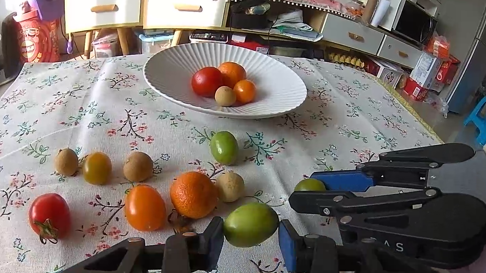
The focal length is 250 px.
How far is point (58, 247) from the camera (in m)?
0.14
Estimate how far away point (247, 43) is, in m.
1.15
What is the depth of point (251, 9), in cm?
100.1
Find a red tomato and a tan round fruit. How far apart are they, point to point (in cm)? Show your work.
Red tomato: pixel (208, 78), depth ≈ 29.0 cm
Tan round fruit: pixel (138, 167), depth ≈ 19.5 cm
Offset across the image ≈ 11.4 cm
Depth offset = 29.0 − 19.5 = 9.5 cm
Distance = √(offset across the image² + depth offset²) = √(11.4² + 9.5²) = 14.8 cm
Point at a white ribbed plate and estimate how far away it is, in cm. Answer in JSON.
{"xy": [168, 71], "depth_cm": 29.8}
